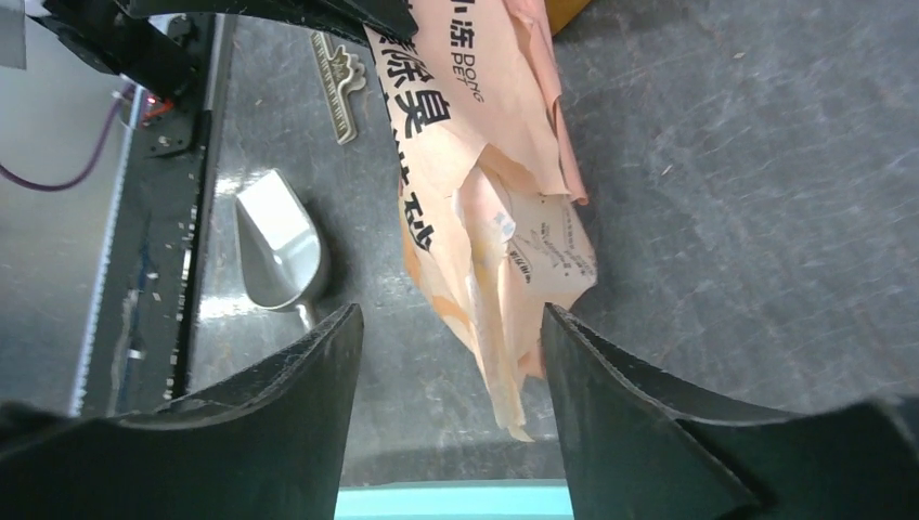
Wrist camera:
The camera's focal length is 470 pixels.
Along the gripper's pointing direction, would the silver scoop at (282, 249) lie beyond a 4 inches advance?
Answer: Yes
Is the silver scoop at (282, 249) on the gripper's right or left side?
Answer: Left, no doubt.
